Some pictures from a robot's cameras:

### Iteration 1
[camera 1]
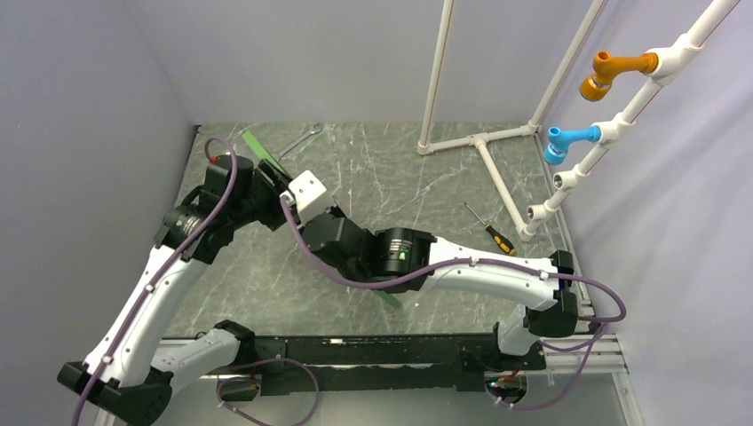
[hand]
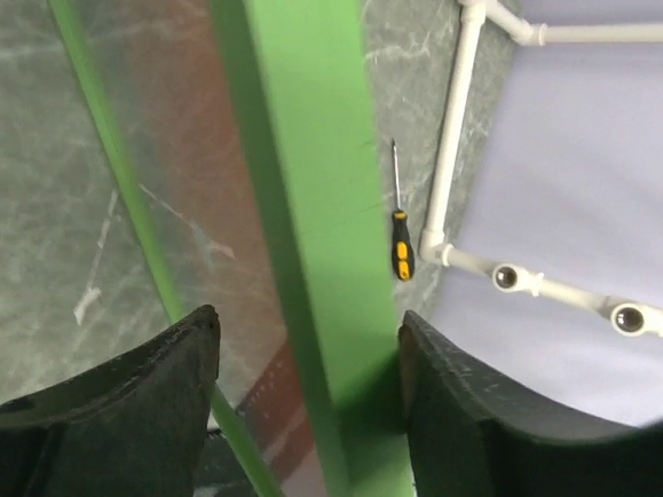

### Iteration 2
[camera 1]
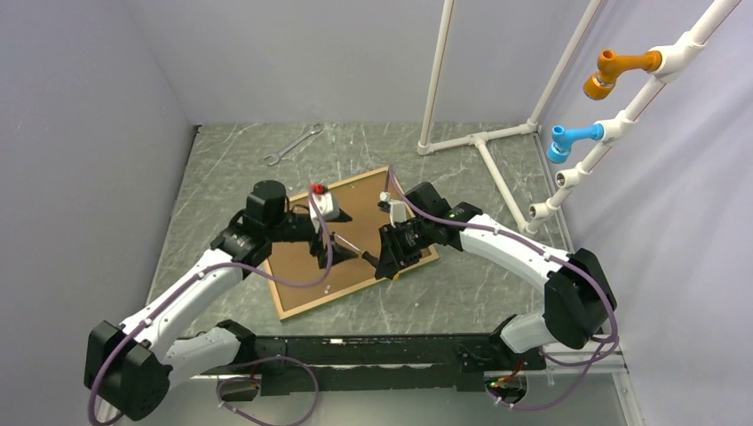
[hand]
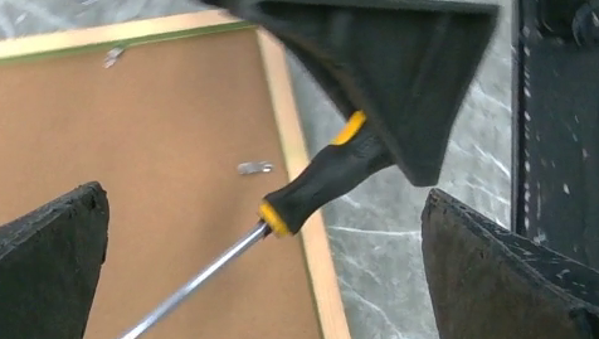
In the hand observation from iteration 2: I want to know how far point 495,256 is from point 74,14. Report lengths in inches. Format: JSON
{"estimate_in": 16.1}

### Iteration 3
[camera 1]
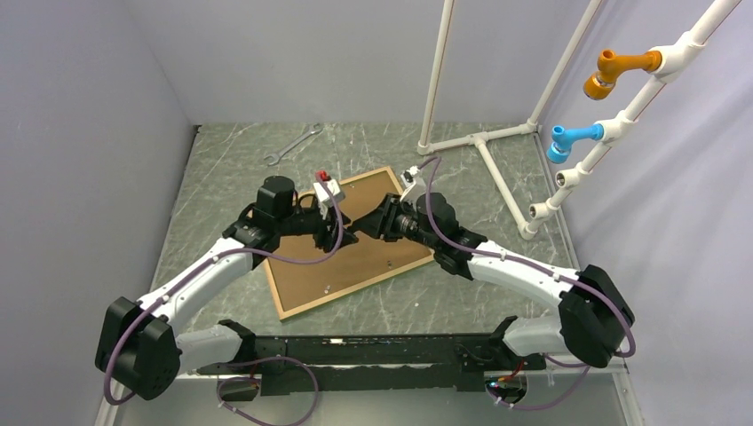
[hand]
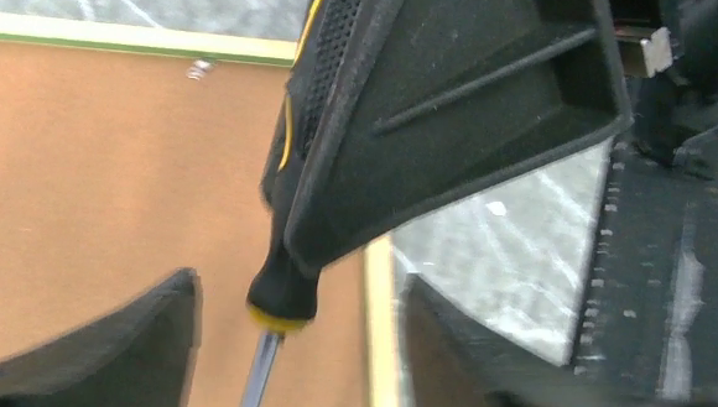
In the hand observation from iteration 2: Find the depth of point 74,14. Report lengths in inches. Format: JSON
{"estimate_in": 16.5}
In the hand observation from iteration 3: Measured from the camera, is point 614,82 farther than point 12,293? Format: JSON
{"estimate": false}
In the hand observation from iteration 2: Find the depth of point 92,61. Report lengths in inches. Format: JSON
{"estimate_in": 15.4}
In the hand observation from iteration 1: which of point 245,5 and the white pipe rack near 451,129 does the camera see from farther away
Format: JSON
{"estimate": "white pipe rack near 451,129"}
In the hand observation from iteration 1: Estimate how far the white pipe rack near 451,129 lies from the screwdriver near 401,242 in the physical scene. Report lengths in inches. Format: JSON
{"estimate_in": 7.2}
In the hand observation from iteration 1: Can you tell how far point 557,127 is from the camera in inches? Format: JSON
{"estimate_in": 32.7}
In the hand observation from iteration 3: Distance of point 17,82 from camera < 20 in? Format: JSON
{"estimate": true}
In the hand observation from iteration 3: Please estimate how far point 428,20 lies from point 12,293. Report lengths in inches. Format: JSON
{"estimate_in": 10.9}
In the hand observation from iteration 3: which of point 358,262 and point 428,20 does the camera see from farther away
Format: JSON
{"estimate": "point 358,262"}
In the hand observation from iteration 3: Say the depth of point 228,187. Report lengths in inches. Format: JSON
{"estimate_in": 13.0}
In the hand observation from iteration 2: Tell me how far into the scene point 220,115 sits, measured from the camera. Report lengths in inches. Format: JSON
{"estimate_in": 15.0}
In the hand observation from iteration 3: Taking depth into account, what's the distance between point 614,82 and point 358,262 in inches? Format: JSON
{"estimate_in": 9.2}
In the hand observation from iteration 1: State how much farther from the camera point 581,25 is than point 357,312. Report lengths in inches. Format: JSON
{"estimate_in": 26.0}
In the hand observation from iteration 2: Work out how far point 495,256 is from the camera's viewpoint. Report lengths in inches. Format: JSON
{"estimate_in": 3.9}
